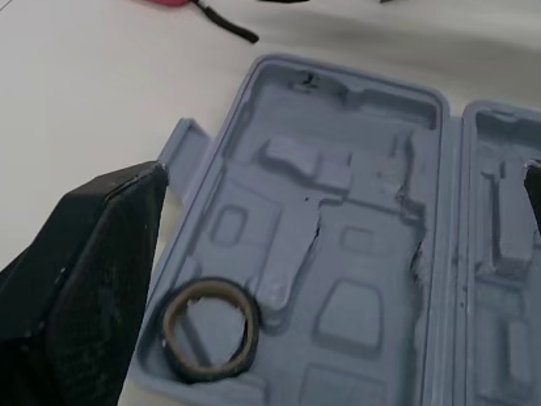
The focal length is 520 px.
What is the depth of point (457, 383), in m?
0.196
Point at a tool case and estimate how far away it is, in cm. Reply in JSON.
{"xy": [370, 212], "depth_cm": 26.6}
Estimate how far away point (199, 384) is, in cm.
19.2
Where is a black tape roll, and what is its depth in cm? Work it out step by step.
Pixel: (224, 290)
Edges: (200, 279), (220, 378)
Size in pixels = √((220 - 200)² + (378 - 279)²) = 101 px
Physical size ≈ 4.1 cm
Distance from the camera = focal length × physical size / size in pixels = 520 × 4.1 / 101 = 21.1 cm
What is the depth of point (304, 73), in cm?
31.4
